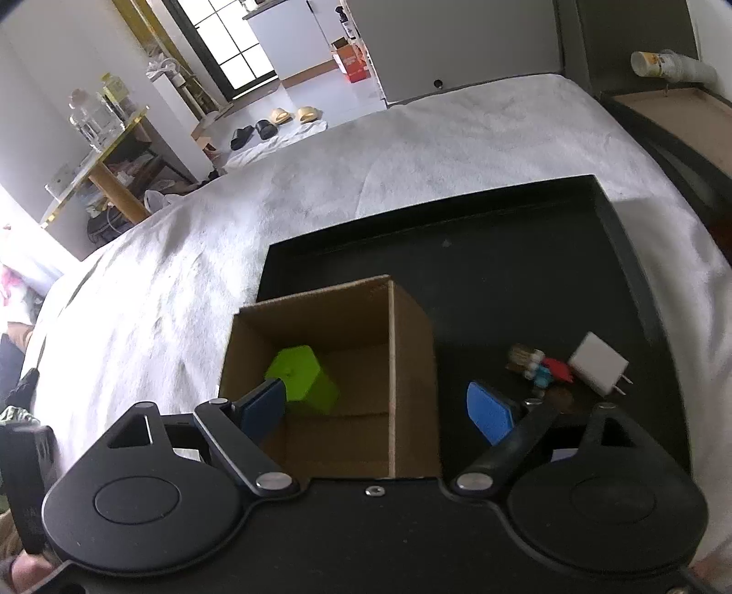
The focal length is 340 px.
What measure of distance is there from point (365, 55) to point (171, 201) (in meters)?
1.169

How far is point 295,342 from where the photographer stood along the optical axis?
0.318 m

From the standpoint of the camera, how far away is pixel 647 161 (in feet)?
1.074

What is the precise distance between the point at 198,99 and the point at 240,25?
805 millimetres

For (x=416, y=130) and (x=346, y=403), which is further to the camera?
(x=416, y=130)

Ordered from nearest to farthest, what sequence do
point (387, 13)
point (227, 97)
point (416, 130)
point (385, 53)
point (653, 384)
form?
point (653, 384) → point (416, 130) → point (387, 13) → point (385, 53) → point (227, 97)

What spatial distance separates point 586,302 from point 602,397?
0.307 feet

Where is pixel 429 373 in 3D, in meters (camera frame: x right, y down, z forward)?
(0.043, 0.057, 0.260)

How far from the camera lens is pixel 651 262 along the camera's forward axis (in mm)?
268

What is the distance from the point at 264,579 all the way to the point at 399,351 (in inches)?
7.43

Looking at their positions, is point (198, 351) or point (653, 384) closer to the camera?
point (653, 384)

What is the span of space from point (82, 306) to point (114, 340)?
1.123ft

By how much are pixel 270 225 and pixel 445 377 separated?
37.4 centimetres

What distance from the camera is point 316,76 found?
2.223 meters

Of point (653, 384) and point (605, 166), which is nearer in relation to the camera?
point (653, 384)

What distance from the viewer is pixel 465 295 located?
33.1cm

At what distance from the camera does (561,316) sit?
0.285 metres

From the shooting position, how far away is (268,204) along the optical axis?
56.1 cm

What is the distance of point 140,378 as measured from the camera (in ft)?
1.460

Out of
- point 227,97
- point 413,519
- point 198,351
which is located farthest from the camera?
point 227,97

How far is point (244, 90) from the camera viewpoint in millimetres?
2678

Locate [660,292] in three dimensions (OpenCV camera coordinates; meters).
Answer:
(0.282, -0.008, 0.250)

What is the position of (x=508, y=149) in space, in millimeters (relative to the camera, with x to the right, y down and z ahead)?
(193, -219, 431)
